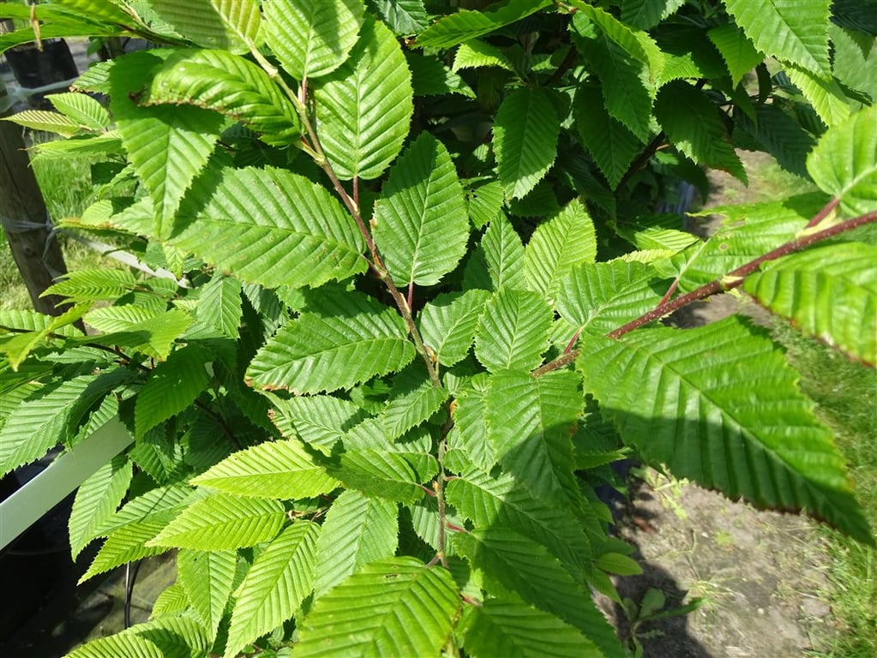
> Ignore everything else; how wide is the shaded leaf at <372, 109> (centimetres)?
4.7cm
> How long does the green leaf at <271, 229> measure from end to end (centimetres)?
8.4cm
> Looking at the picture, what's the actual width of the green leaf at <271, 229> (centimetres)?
5.3cm
